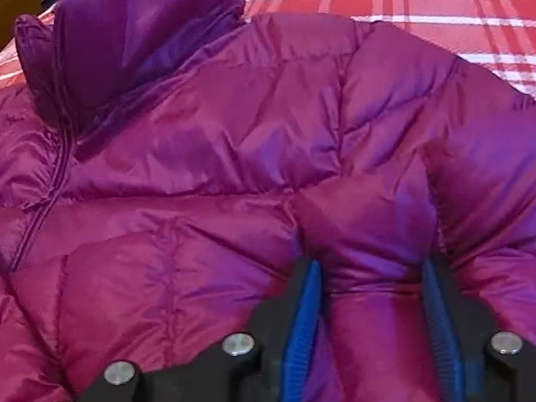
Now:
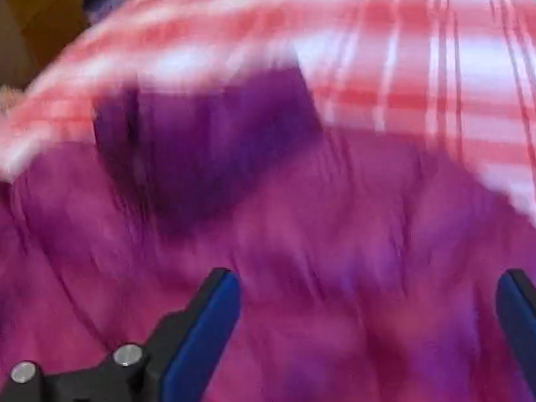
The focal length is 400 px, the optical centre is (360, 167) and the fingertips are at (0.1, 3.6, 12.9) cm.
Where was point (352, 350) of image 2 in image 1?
[279, 236]
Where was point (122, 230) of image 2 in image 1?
[42, 154]
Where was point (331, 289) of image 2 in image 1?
[255, 171]
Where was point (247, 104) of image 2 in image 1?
out of view
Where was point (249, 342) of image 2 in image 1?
[158, 240]
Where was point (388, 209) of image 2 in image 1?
[322, 83]
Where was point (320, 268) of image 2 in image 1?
[242, 150]
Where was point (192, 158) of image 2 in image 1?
[108, 56]
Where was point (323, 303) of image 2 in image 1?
[245, 187]
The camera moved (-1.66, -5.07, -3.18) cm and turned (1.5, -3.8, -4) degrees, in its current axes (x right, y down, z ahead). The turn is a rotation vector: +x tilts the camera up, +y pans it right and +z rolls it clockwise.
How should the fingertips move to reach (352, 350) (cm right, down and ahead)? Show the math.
Same point in image 1: (279, 236)
Lens distortion: too large to triangulate
Depth by eye ≈ 14.1 cm
Right of the camera ≈ -0.3 cm
Down from the camera ≈ 6.9 cm
From the fingertips = (right, down, depth) − fingertips = (-0.3, 6.9, 14.1) − (0.1, 3.6, 12.9) = (-0.4, 3.3, 1.2) cm
Between the fingers? no
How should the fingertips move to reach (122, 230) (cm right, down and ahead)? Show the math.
Same point in image 1: (42, 154)
Lens distortion: too large to triangulate
Depth by eye ≈ 19.5 cm
Right of the camera ≈ -13.4 cm
Down from the camera ≈ 3.5 cm
From the fingertips = (right, down, depth) − fingertips = (-13.4, 3.5, 19.5) − (0.1, 3.6, 12.9) = (-13.5, -0.1, 6.6) cm
Between the fingers? no
